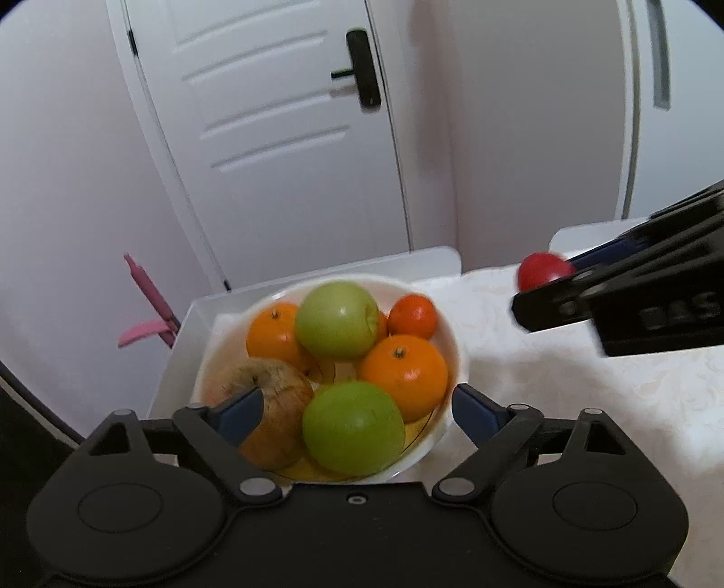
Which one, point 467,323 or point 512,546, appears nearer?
point 512,546

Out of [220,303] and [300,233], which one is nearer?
[220,303]

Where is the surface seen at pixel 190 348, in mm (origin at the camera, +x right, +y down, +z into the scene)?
(-156, 33, 288)

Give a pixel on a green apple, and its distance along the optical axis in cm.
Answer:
(337, 319), 20.5 cm

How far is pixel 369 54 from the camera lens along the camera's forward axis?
2.686ft

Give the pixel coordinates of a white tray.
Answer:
[435, 260]

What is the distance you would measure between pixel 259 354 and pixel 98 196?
0.837 m

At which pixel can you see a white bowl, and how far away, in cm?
(455,334), 23.1 cm

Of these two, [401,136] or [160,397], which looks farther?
[401,136]

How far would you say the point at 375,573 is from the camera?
0.131 feet

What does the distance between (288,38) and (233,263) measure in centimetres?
87.8

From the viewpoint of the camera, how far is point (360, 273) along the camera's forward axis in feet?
1.037

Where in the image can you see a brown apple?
(272,407)

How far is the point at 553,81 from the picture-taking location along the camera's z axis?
392mm

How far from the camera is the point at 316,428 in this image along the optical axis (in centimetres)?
15.9

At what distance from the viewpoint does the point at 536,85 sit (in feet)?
1.456

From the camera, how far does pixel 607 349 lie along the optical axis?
0.074 metres

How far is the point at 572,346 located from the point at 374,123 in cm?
100.2

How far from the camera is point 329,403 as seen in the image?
0.164m

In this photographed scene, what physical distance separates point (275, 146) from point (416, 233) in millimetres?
618

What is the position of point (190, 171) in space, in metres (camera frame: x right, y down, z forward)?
(-0.591, -0.503, 1.016)
